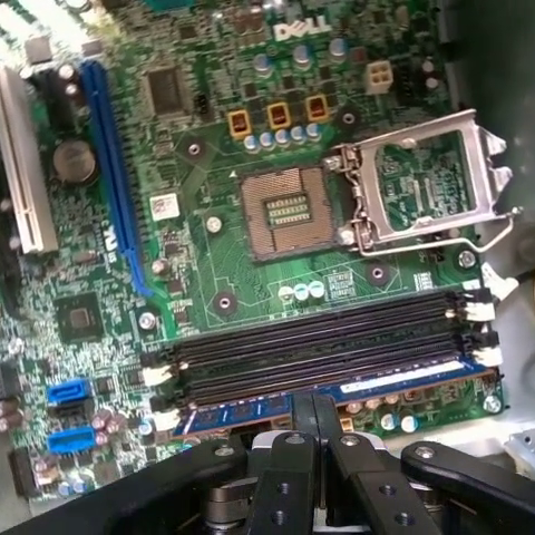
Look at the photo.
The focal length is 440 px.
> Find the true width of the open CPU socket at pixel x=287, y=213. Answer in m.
~0.040 m
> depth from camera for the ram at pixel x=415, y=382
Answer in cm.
~18.3 cm
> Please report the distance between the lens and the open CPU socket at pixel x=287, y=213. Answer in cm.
~21.1 cm
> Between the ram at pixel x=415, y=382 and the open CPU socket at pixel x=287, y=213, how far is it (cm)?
~9.5 cm
